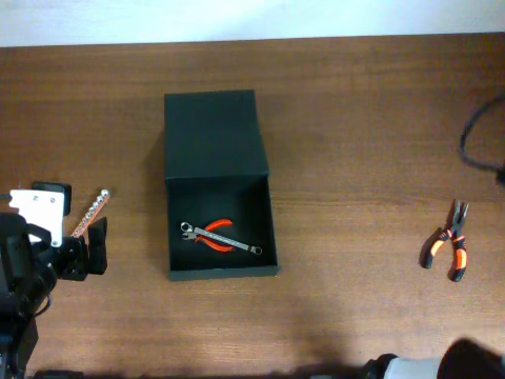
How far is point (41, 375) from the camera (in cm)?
70.4
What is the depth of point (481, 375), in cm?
41.9
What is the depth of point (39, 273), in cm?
55.3
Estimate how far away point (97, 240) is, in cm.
62.0
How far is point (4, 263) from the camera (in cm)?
47.5
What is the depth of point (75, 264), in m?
0.61
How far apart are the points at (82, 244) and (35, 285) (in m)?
0.08
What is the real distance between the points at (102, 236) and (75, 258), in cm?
4.3
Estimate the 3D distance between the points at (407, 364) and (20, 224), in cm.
52.6
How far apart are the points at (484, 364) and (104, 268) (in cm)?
43.2
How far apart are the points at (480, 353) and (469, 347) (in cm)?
2.3
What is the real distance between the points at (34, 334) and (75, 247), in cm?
12.7
